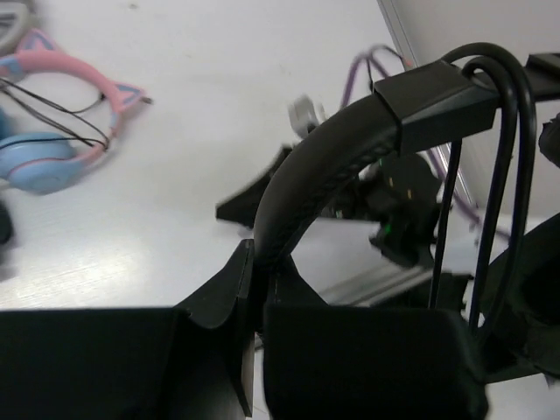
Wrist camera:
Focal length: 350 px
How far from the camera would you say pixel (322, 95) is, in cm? 66.3 centimetres
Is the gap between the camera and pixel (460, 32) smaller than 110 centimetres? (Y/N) Y
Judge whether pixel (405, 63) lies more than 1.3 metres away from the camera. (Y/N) N
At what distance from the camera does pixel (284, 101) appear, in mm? 631 millimetres
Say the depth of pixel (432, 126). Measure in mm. 88 millimetres
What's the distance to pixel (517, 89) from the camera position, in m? 0.088 metres
